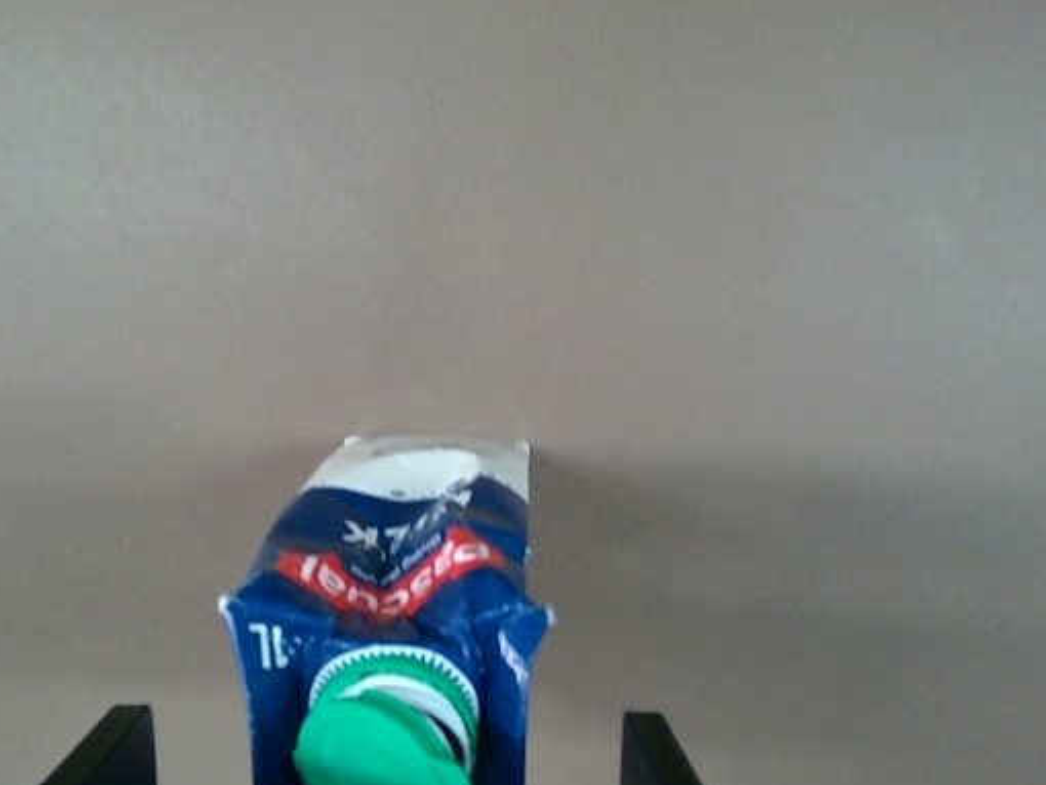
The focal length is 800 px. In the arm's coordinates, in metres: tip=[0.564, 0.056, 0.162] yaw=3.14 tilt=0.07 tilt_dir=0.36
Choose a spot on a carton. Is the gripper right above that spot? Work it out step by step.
Carton: at (392, 603)
Going straight down, the gripper lands at: (396, 730)
Error right in the image ≈ 0.000 m
Error up in the image ≈ 0.027 m
Image right, in the arm's axes = (cos(yaw), sin(yaw)) = (cos(3.14), sin(3.14)) = (-1.000, 0.002)
Image up, in the arm's axes = (-sin(yaw), cos(yaw)) = (-0.002, -1.000)
Move = error right × image right + error up × image up = 0.000 × (-1.000, 0.002) + 0.027 × (-0.002, -1.000) = (0.000, -0.027) m
Target = tip + move = (0.564, 0.056) + (0.000, -0.027) = (0.564, 0.029) m
Distance to move = √(0.000² + (-0.027)²) = 0.027 m
Lined up (within 0.02 m)? 0.027 ≥ 0.02, so no
